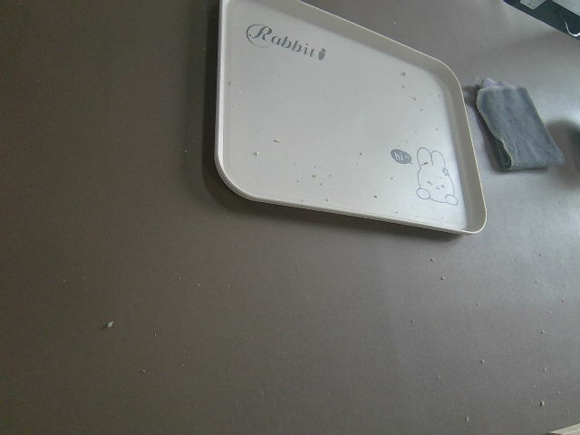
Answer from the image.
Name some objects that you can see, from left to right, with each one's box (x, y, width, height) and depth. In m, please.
- white plastic tray: [216, 0, 270, 233], 0.400 m
- gray folded cloth: [477, 79, 88, 91], 0.559 m

